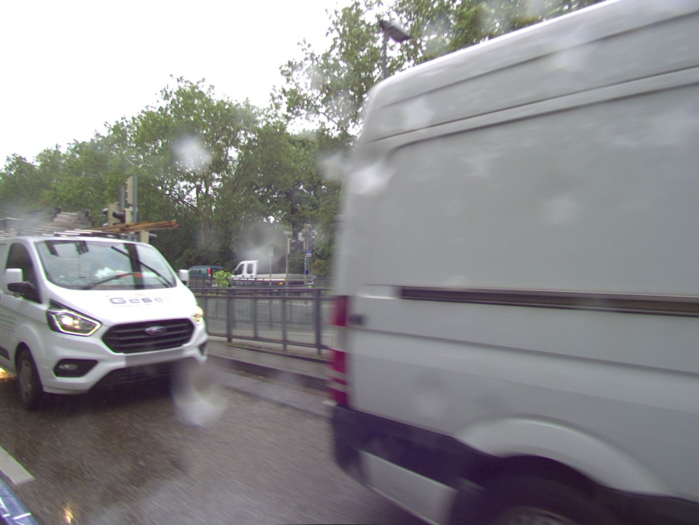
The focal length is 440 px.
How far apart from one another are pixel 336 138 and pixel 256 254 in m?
43.1

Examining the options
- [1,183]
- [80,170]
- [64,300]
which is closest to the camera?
[64,300]

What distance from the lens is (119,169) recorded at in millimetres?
42894

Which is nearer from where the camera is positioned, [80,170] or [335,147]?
[335,147]

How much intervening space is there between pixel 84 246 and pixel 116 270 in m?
1.10

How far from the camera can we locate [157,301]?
4.95 metres

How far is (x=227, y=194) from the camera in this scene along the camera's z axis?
49.3m

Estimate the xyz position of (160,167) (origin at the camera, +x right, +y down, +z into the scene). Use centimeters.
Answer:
(-1992, -967, 4499)

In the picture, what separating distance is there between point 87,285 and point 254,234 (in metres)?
42.6

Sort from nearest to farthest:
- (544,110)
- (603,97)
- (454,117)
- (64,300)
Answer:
(603,97) < (544,110) < (454,117) < (64,300)

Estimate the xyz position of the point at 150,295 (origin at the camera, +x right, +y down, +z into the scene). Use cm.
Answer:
(-234, 38, 505)

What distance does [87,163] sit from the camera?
165ft

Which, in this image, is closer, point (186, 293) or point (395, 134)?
point (395, 134)

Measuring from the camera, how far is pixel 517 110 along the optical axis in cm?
187

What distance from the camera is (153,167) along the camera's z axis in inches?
1649

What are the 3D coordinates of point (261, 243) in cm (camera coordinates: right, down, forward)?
(-868, -177, 4255)

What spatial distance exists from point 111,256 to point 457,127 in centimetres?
584

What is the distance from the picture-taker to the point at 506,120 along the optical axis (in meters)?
1.90

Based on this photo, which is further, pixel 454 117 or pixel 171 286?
pixel 171 286

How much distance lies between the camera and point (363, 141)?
2.40 metres

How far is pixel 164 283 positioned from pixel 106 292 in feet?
2.56

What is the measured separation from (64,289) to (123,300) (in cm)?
60

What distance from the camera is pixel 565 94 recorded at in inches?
69.0
